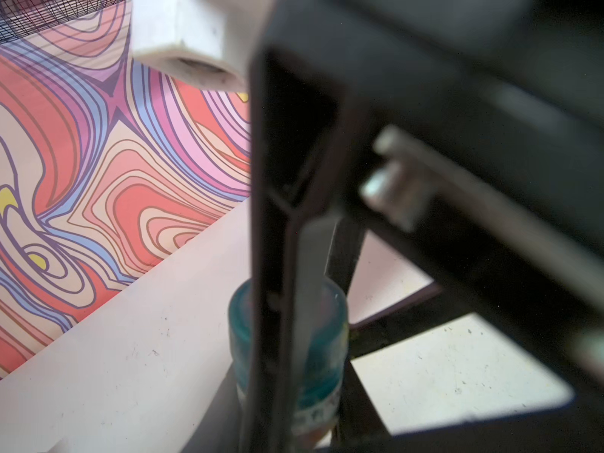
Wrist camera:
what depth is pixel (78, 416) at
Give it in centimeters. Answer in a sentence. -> The camera sees pixel (78, 416) at a depth of 32.1 cm.
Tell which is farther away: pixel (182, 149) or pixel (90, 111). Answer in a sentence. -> Looking at pixel (182, 149) and pixel (90, 111), the one further back is pixel (182, 149).
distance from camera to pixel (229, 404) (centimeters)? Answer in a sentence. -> From the viewpoint of this photo, pixel (229, 404) is 7.0 cm away.
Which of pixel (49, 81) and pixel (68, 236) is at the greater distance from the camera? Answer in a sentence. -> As for pixel (49, 81) and pixel (68, 236), the farther away is pixel (68, 236).
